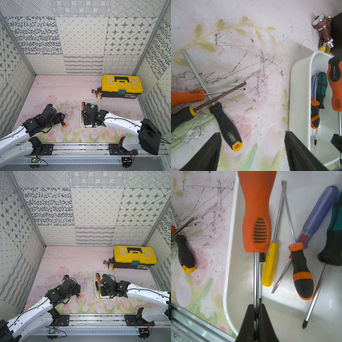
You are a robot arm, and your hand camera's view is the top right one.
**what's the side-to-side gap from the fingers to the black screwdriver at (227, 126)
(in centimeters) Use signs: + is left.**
4.4

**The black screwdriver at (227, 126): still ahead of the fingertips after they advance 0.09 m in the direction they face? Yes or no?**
No.

